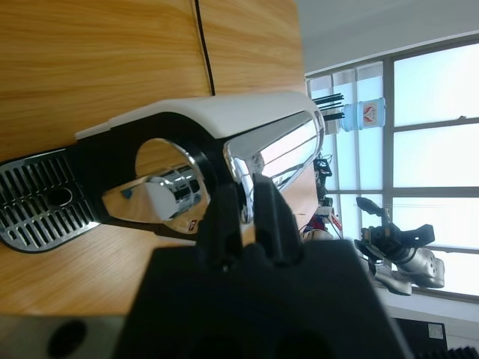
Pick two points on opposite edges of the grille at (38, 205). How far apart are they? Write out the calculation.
True size ≈ 8.3 cm
Edges: (17, 160), (57, 246)
Size in the image = sqrt((57 - 17)^2 + (246 - 160)^2) = 95 px
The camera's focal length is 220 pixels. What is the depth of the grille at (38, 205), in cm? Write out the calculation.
Depth = focal length * true size / size in the image = 220 * 8.3 / 95 = 19.2 cm
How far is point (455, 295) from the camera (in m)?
2.454
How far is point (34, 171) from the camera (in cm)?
19.2
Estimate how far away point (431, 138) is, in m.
2.197
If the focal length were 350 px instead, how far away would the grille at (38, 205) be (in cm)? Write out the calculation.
Depth = focal length * true size / size in the image = 350 * 8.3 / 95 = 30.6 cm
